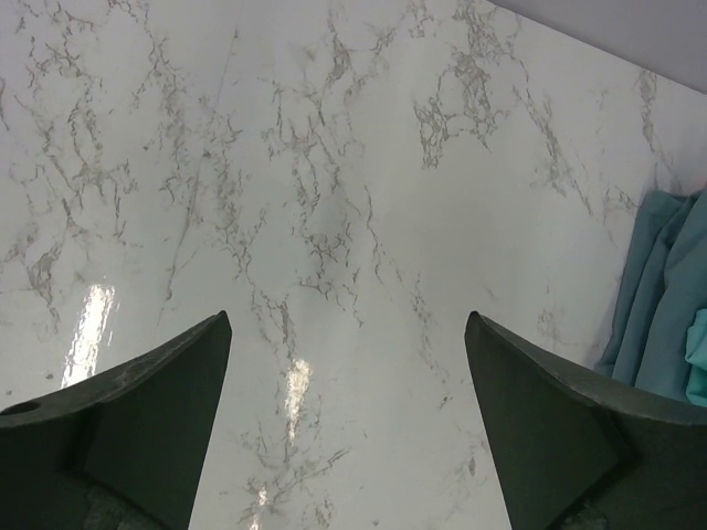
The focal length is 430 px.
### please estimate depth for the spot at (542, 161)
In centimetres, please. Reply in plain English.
Close to 33 centimeters.

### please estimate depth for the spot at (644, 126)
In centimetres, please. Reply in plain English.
Close to 36 centimeters.

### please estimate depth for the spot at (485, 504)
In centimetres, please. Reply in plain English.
Close to 32 centimeters.

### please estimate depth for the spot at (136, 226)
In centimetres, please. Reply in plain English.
Close to 27 centimeters.

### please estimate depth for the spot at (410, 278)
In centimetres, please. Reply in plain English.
Close to 31 centimeters.

